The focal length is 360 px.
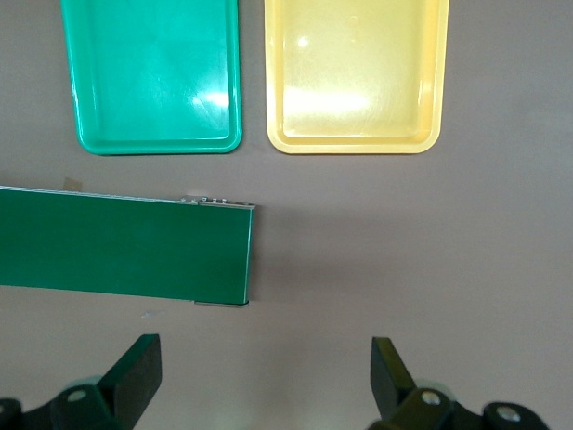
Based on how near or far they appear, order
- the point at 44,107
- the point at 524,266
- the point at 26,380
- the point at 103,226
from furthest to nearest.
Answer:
1. the point at 26,380
2. the point at 524,266
3. the point at 44,107
4. the point at 103,226

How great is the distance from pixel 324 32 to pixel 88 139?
1.307 feet

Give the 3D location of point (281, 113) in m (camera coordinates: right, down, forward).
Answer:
(-0.007, -0.158, 0.561)

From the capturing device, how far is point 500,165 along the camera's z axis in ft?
1.888

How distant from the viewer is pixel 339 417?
0.667m

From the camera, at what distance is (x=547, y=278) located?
0.611m

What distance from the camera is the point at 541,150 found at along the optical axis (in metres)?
0.570

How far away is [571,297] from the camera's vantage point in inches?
24.28

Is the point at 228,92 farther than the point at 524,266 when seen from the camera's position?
No

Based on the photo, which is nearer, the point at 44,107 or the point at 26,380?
the point at 44,107

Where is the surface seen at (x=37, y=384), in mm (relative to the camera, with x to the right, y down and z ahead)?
(-455, 311, 659)

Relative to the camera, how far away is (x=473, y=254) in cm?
60.4

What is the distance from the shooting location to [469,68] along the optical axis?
0.548 metres

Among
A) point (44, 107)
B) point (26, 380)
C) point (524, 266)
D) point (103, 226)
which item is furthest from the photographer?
point (26, 380)

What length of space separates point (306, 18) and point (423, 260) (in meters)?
0.432

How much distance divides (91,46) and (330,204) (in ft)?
1.453

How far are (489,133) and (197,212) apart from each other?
0.475 meters

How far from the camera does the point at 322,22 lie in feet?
1.767

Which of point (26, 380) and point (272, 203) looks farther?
point (26, 380)

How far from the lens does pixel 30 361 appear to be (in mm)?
651

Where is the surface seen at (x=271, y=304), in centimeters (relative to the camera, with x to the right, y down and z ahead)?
(-2.6, 15.5, 62.5)

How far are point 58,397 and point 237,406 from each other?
0.635 m

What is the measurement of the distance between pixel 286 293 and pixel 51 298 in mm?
409
